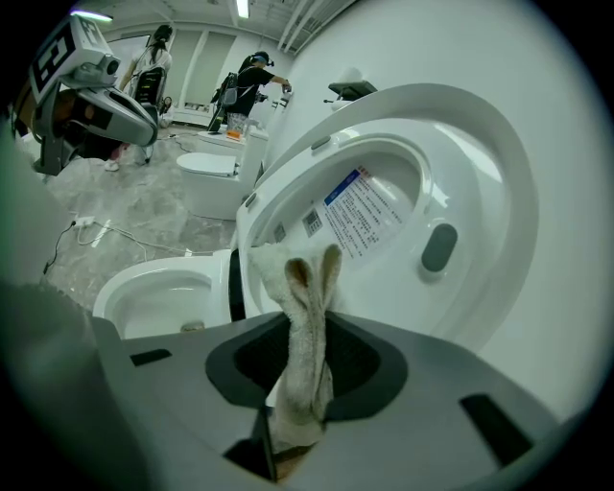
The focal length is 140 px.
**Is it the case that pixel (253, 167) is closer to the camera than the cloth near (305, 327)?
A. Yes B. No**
B

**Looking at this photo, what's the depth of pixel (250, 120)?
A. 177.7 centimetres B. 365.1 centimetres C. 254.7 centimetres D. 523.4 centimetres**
A

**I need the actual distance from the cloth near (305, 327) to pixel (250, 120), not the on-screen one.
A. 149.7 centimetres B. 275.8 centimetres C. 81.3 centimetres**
B

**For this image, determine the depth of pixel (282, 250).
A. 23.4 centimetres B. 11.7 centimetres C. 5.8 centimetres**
B

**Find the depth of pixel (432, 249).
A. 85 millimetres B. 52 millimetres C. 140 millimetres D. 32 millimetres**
A

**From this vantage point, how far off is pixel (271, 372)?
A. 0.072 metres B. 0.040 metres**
A

